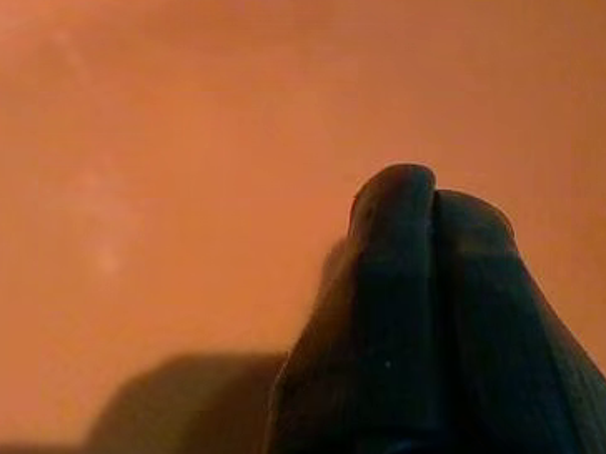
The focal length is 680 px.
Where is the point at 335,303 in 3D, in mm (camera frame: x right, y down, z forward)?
(4, 8, 71)

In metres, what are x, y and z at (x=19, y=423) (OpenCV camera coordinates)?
(-0.047, 0.033, 0.119)

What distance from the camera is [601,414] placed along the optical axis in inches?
2.39

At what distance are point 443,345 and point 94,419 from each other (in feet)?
0.248

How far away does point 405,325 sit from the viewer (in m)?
0.064

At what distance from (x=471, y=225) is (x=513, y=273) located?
0.42 inches

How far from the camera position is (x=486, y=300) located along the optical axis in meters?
0.066

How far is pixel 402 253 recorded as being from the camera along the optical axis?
0.073 m

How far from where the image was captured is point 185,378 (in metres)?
0.120

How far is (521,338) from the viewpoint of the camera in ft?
0.207

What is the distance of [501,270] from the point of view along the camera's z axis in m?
0.070

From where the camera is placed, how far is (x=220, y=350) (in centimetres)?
12.2

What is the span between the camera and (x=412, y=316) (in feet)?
0.214

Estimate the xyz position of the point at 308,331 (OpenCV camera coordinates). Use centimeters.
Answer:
(0.1, 1.1, 7.2)
